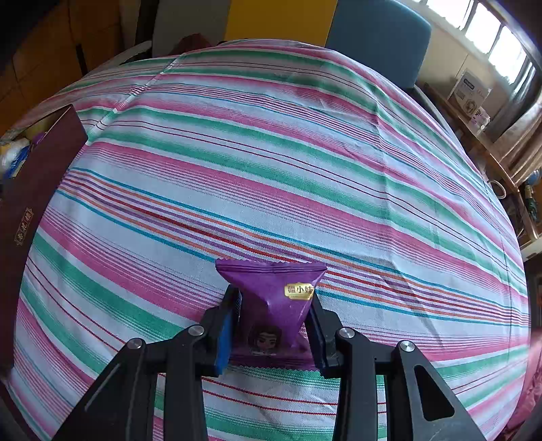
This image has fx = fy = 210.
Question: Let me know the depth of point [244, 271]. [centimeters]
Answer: Approximately 10.2cm

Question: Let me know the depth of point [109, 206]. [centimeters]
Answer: Approximately 12.9cm

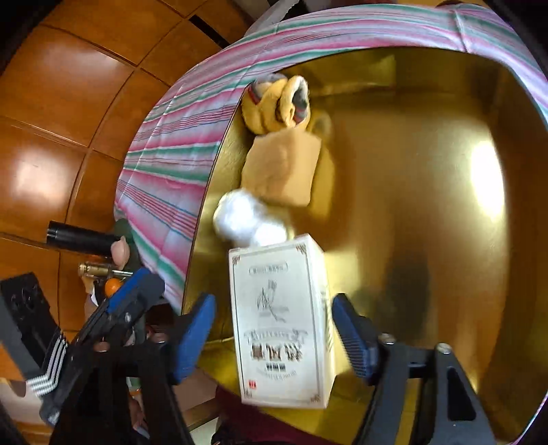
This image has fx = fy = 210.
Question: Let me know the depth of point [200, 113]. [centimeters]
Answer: Approximately 32.8cm

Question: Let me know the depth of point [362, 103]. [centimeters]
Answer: Approximately 15.9cm

